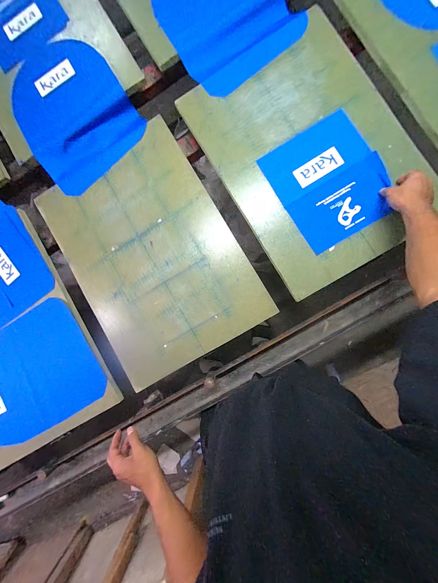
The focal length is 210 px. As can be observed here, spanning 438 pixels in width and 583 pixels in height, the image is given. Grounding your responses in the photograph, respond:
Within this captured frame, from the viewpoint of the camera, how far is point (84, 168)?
24.87 inches

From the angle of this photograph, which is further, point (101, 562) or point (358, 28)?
point (101, 562)

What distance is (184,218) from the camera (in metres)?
0.579

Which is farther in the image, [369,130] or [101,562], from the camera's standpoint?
[101,562]

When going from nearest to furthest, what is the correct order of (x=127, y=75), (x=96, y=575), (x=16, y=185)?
(x=127, y=75) < (x=16, y=185) < (x=96, y=575)

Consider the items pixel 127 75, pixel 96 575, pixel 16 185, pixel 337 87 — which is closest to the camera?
pixel 337 87

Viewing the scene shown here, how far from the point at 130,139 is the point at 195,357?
0.690 metres

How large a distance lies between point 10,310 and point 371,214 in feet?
3.446

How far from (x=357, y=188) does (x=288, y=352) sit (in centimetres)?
45.4

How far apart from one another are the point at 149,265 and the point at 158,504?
0.515m

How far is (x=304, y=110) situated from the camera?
53.8cm

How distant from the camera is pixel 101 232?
2.007 ft

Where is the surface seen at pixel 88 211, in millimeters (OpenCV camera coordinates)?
(-379, -232, 617)

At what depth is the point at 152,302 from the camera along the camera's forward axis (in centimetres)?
59.2

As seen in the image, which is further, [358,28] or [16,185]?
[16,185]

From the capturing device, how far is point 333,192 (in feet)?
1.790

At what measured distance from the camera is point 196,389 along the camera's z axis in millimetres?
583

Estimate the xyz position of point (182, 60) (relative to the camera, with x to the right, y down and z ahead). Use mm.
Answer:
(-101, -645, 593)

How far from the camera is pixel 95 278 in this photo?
0.603 metres

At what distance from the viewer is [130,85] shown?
0.595m

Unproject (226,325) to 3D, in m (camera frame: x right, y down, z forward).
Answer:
(0.020, 0.091, 0.566)

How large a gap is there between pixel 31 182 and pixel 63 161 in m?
0.187

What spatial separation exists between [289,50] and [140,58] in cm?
43.8
